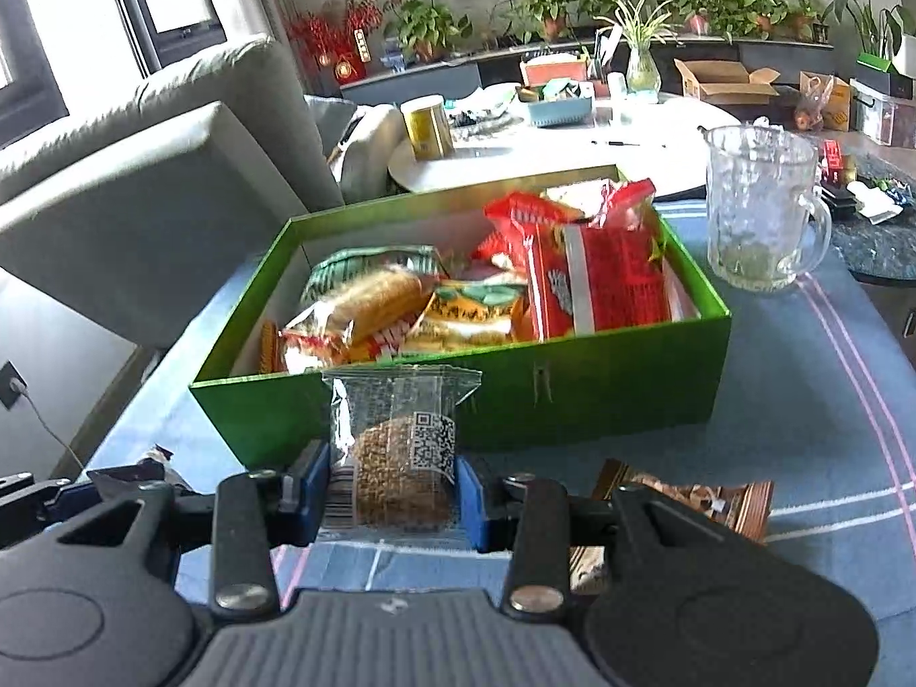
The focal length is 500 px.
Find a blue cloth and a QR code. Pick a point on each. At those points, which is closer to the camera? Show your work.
Blue cloth: pixel (816, 409), depth ≈ 18.9 cm
QR code: pixel (435, 431), depth ≈ 12.3 cm
Depths: 12.3 < 18.9
Closer: QR code
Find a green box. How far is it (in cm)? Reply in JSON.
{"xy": [637, 379], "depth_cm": 20.2}
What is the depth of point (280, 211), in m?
0.60
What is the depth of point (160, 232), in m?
0.60
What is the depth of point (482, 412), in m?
0.23
